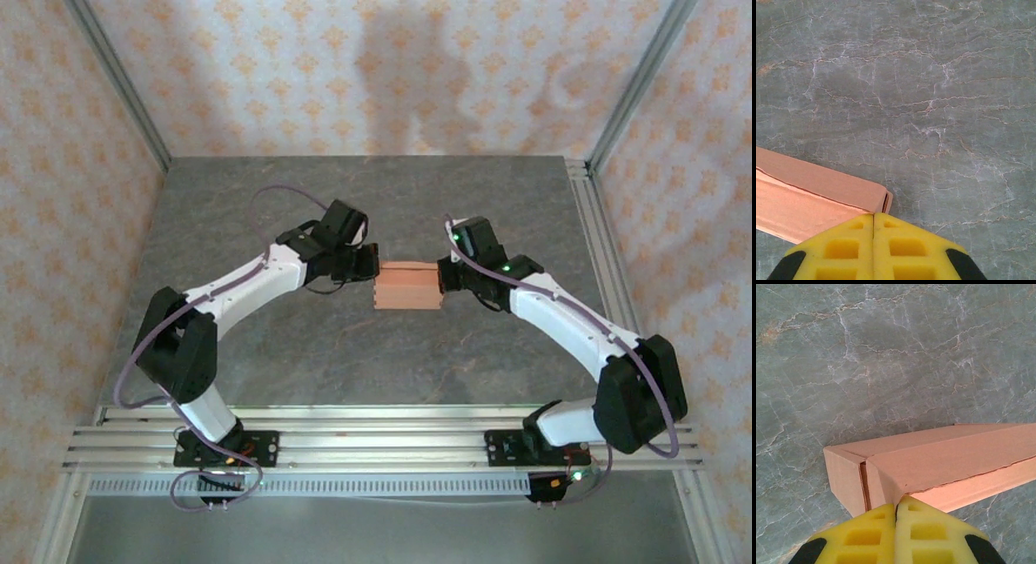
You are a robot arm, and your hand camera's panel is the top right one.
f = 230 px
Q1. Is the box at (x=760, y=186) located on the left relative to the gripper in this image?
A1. yep

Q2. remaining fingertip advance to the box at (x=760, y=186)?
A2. Something like 0.028 metres.

